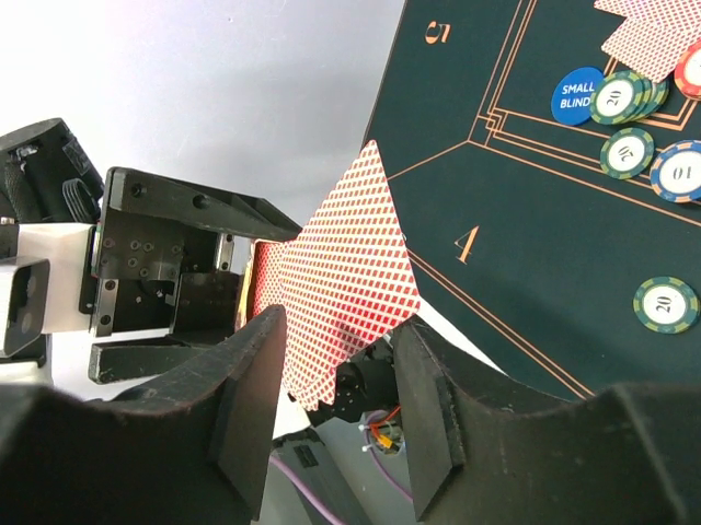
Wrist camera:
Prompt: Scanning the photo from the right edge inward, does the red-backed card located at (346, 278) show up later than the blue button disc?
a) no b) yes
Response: b) yes

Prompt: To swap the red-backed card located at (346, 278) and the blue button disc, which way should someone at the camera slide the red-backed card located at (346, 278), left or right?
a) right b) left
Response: a) right

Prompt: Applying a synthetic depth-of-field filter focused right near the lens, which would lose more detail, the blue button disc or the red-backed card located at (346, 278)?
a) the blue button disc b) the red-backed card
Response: a) the blue button disc

